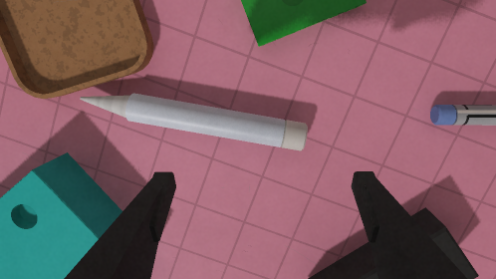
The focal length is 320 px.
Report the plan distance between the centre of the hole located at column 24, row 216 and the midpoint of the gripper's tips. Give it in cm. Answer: 13.9 centimetres
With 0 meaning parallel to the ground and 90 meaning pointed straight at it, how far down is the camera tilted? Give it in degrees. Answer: 75°
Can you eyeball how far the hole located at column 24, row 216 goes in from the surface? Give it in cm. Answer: 0.6 centimetres
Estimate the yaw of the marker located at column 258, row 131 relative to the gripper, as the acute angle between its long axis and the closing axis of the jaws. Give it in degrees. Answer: 10°
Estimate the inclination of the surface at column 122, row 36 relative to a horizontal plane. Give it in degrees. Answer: 0°
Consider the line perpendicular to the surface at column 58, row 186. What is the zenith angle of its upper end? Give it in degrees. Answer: 89°
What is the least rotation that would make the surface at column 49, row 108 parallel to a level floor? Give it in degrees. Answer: 0°
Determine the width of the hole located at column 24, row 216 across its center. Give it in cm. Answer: 1.5 centimetres
